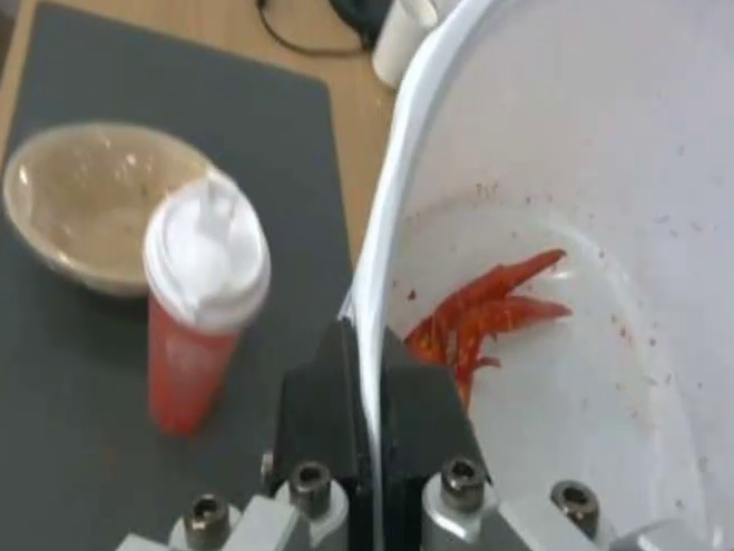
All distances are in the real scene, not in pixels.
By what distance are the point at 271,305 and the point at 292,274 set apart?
46mm

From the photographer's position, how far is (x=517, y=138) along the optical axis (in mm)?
197

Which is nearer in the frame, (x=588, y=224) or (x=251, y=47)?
(x=588, y=224)

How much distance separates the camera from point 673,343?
0.228 metres

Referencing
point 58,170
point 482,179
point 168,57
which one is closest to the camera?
point 482,179

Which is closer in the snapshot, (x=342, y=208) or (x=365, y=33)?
(x=342, y=208)

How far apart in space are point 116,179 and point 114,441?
20.7cm

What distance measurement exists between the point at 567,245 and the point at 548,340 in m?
0.029

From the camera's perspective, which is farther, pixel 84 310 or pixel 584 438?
pixel 84 310

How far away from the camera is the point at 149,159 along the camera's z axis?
0.555m

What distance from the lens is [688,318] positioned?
22.5 centimetres

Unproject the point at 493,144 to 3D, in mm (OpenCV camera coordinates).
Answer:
(44, -34, 194)

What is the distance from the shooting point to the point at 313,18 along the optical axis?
2.922 ft

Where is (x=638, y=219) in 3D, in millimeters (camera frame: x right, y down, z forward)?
(104, -16, 219)

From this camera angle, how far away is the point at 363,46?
2.998 ft

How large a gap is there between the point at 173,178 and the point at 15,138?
182 millimetres

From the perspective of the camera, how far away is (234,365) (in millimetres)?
554

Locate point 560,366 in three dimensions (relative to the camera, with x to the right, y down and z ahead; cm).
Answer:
(7.4, 2.7, 21.6)

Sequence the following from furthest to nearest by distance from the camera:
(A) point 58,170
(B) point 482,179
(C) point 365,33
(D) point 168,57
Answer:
(C) point 365,33 > (D) point 168,57 > (A) point 58,170 > (B) point 482,179

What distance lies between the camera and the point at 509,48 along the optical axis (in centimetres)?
17.8

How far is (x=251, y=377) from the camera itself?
0.555 meters

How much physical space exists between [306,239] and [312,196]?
5.8 cm

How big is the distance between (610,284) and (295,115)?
1.977 feet
